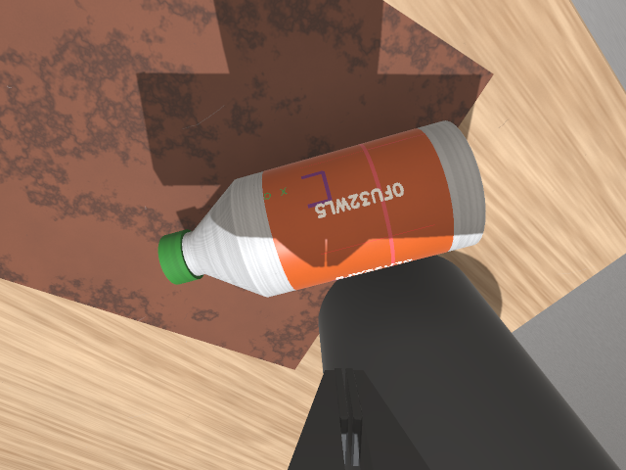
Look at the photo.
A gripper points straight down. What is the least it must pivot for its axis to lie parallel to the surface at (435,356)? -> 0 deg
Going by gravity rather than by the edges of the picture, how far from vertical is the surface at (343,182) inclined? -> 40 deg
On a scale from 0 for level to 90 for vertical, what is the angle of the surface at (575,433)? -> 90 deg
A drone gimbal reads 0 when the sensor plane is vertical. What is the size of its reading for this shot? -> 62 deg
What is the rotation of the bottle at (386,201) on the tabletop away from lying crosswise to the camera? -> 15 deg
